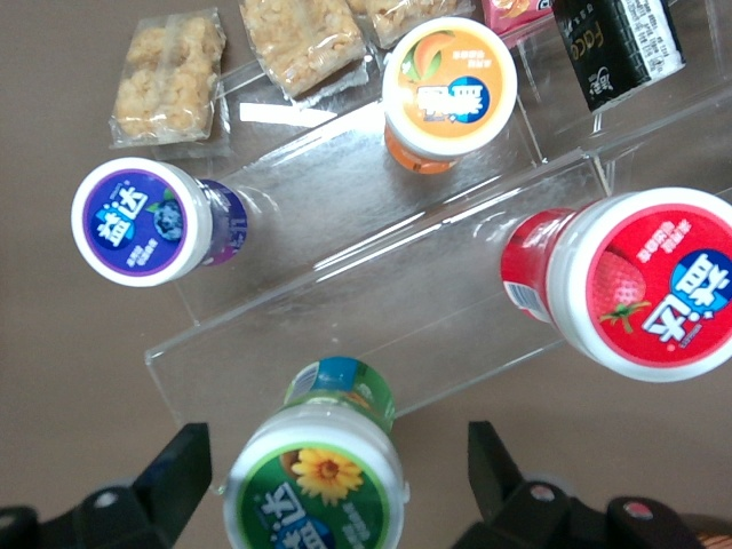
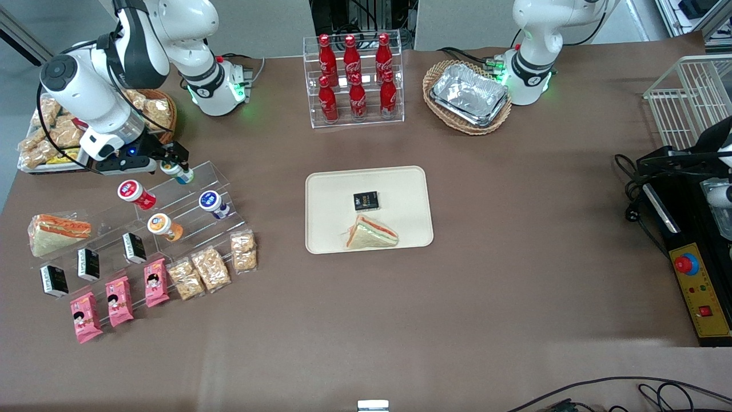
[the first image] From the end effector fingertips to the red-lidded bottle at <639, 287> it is 10 centimetres.
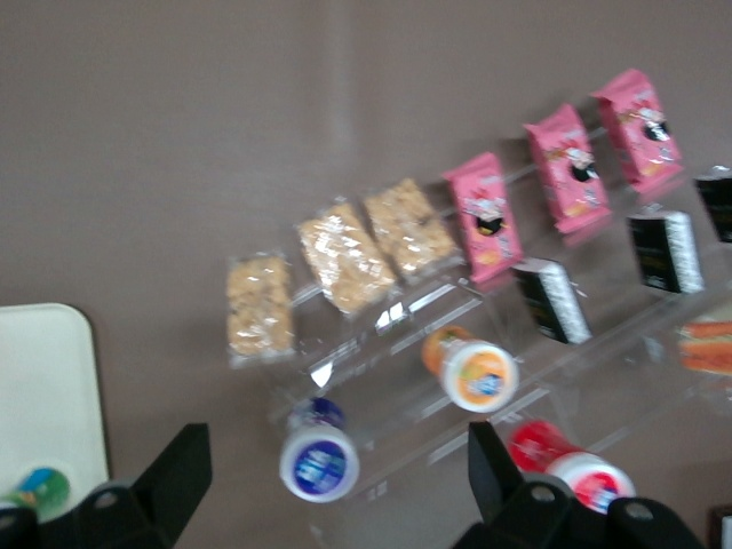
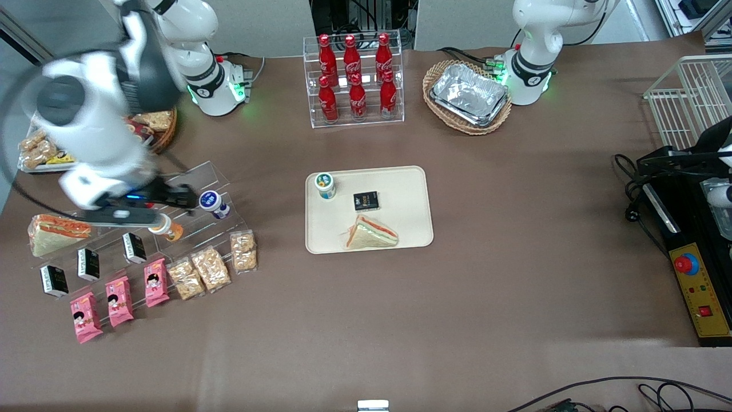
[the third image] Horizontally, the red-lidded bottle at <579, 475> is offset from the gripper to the right.
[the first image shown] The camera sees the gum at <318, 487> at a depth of 13 centimetres.
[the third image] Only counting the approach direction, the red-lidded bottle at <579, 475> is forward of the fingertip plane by 13 centimetres.
